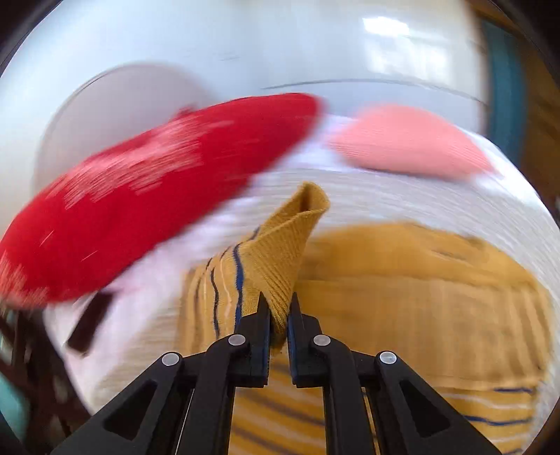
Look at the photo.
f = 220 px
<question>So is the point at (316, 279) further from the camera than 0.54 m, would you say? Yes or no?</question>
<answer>no</answer>
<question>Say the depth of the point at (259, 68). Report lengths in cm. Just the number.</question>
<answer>165.4</answer>
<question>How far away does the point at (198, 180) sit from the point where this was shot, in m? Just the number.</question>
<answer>0.422</answer>
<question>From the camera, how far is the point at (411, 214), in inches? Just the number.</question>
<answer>11.4</answer>
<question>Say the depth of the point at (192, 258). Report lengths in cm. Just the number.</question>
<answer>31.4</answer>
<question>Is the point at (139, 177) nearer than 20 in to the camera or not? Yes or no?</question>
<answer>yes</answer>
